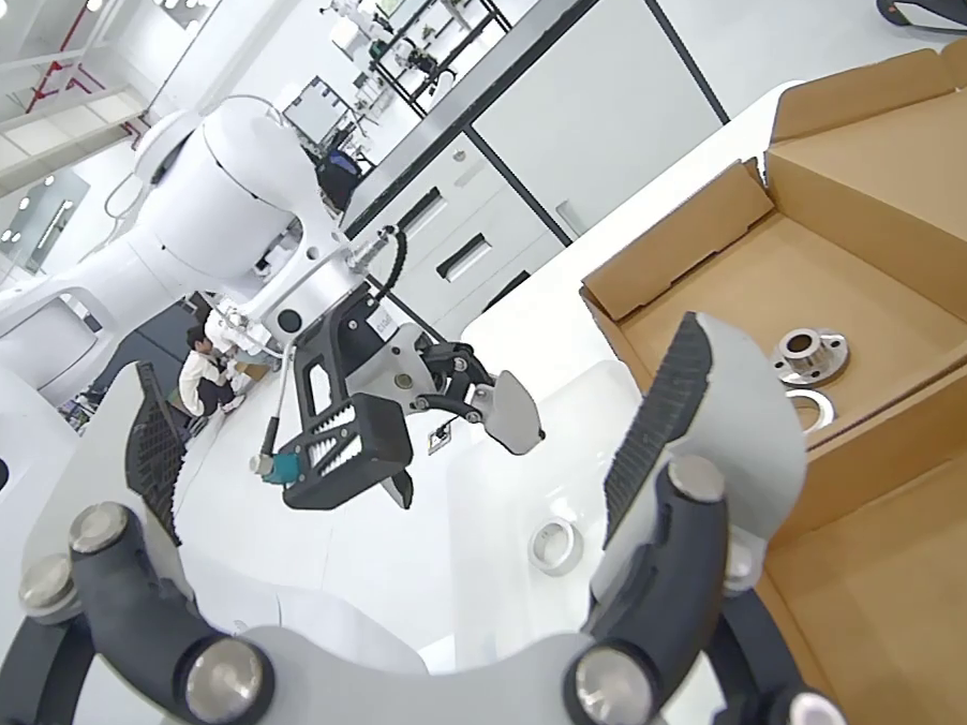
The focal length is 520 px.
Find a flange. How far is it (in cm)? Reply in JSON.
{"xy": [804, 351], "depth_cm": 38.7}
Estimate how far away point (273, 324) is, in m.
0.311
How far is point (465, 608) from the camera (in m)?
0.388
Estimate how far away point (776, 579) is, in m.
0.324
